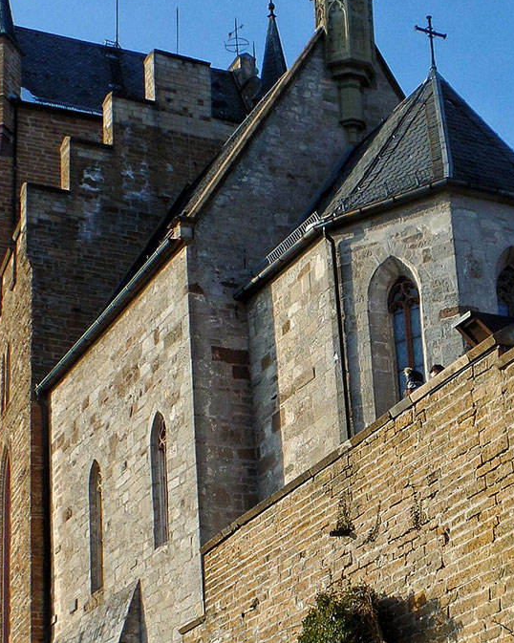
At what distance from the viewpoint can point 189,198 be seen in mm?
31467

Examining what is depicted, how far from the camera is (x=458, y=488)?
513 inches

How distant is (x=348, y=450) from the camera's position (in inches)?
589

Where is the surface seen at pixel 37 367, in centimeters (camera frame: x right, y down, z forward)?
(-421, 88, 2920)

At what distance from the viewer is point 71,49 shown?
1583 inches

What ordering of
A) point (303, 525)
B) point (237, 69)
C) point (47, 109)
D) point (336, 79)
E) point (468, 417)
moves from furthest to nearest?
point (237, 69) > point (47, 109) > point (336, 79) > point (303, 525) > point (468, 417)

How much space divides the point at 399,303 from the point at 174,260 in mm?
4263

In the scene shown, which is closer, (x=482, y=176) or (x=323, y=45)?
(x=482, y=176)

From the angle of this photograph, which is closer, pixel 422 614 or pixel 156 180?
pixel 422 614

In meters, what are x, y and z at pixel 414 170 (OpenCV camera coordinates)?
(2.28, -2.19, 22.24)

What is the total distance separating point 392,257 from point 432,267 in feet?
2.12

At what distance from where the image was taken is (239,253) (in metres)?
24.5

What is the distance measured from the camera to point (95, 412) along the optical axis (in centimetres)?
2666

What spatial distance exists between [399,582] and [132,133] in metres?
20.0

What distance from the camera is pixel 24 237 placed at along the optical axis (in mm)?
30185

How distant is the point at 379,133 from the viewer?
84.3 feet

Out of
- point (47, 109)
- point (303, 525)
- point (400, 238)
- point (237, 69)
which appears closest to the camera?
point (303, 525)

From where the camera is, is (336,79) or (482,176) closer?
(482,176)

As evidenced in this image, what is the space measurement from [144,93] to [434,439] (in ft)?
81.0

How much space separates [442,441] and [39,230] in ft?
59.3

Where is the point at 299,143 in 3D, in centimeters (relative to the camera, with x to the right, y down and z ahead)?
(73, -307, 2640)

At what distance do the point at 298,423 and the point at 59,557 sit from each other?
7415mm

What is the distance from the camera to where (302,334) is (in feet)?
73.4
